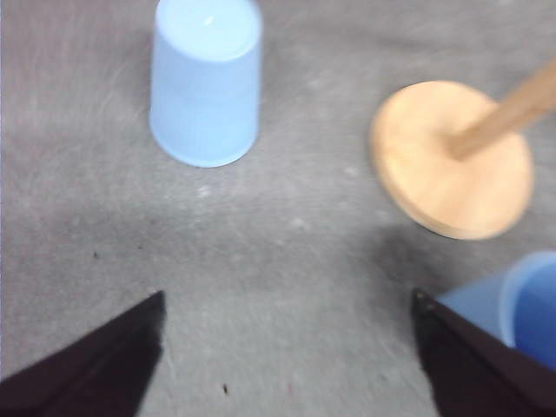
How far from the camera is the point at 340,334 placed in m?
0.29

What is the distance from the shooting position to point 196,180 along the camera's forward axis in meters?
0.30

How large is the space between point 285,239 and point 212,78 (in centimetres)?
13.2

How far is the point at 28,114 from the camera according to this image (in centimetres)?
29.1

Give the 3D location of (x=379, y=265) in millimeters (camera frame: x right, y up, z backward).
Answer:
(72, -46, -314)

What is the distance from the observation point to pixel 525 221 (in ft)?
1.18

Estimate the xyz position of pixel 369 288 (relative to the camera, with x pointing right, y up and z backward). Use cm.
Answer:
(6.2, -6.3, -30.6)

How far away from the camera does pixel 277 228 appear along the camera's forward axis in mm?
305

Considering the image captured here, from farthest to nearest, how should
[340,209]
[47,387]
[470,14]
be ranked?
[470,14] → [340,209] → [47,387]

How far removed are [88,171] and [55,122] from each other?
0.151 feet

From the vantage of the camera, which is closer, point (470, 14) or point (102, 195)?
point (102, 195)

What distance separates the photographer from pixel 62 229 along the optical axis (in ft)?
0.89

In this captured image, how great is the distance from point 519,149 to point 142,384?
37.6 centimetres

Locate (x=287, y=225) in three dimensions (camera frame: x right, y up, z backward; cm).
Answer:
(-0.1, -1.4, -30.8)

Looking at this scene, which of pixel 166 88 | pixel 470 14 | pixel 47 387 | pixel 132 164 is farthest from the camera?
pixel 470 14

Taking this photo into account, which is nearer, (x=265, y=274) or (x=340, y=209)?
(x=265, y=274)

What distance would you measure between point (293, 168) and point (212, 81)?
115 mm

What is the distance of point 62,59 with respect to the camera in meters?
0.31

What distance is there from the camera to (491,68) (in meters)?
0.41

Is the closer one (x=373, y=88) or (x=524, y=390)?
(x=524, y=390)

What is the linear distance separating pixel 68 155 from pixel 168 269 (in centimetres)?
11.2

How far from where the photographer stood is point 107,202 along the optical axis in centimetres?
28.3

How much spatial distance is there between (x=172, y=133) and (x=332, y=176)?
5.19 inches
